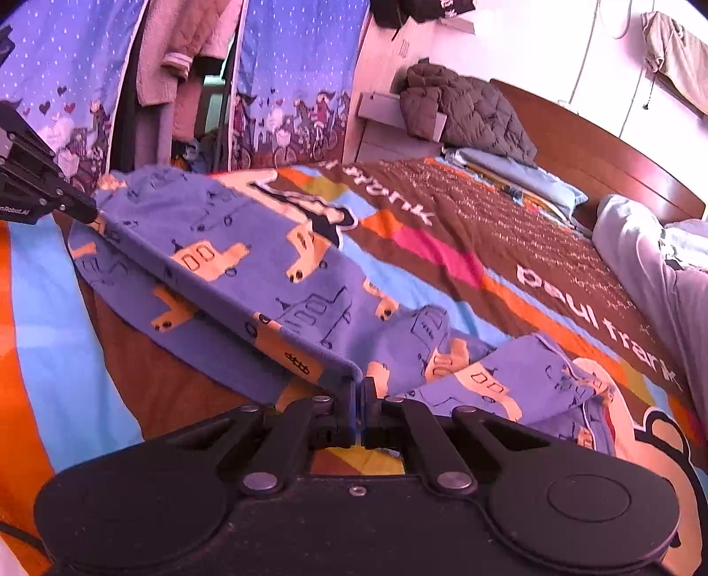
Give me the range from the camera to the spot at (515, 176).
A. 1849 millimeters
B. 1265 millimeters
B
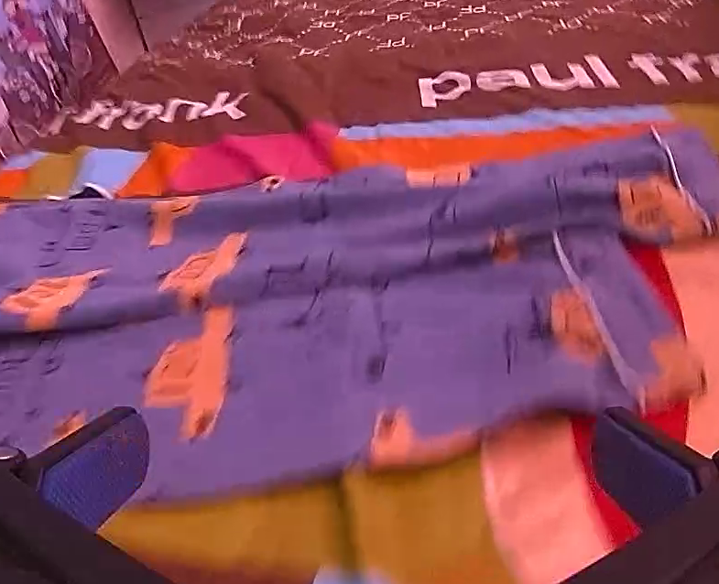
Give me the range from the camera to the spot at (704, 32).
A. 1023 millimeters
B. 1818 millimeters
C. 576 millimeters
C
